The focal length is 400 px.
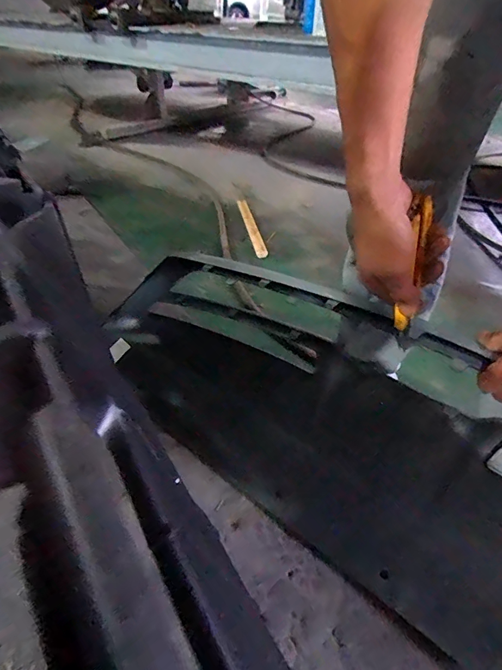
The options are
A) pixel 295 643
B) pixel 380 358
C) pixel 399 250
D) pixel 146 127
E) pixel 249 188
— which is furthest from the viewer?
pixel 146 127

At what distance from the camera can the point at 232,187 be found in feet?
5.388

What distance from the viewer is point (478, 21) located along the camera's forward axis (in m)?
0.350

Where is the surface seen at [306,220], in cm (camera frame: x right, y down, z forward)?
(19.6, -40.0, 139.1)

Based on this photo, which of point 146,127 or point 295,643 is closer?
point 295,643

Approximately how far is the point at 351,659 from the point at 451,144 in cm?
56.8

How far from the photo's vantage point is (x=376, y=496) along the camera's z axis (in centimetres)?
53.1

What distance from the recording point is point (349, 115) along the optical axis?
0.322 m

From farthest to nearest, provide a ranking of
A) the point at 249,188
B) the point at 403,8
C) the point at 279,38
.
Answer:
the point at 249,188 → the point at 279,38 → the point at 403,8

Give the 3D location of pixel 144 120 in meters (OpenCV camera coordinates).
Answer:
(-0.635, -1.274, 2.351)

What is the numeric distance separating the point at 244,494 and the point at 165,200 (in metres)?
1.290

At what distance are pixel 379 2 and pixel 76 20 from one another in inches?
67.08

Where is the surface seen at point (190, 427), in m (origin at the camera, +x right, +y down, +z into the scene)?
(-0.096, 0.145, 0.624)

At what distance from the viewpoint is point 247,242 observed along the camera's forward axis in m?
1.250

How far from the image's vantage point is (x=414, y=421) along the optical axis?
21.52 inches

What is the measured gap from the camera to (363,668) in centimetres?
43.6

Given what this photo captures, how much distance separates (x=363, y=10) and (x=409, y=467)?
0.492 m

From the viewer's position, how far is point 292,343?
2.077ft

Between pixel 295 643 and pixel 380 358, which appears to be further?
pixel 380 358

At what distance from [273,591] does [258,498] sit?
0.387 feet

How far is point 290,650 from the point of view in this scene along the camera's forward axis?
454mm

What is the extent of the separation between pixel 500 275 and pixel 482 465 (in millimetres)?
978

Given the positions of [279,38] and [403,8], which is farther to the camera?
[279,38]
